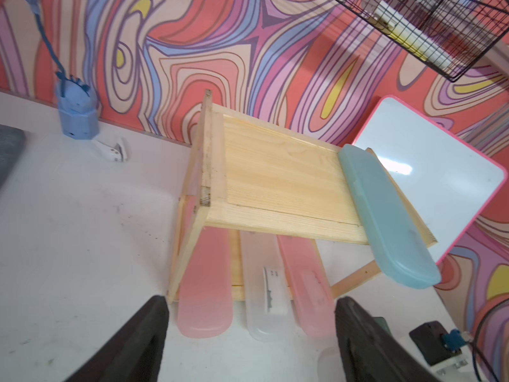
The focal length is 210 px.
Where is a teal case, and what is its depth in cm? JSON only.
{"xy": [402, 255], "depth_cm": 22.4}
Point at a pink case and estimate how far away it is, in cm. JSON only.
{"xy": [313, 299], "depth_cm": 37.2}
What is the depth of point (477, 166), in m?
0.508
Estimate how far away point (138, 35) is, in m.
0.420
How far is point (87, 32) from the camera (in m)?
0.409
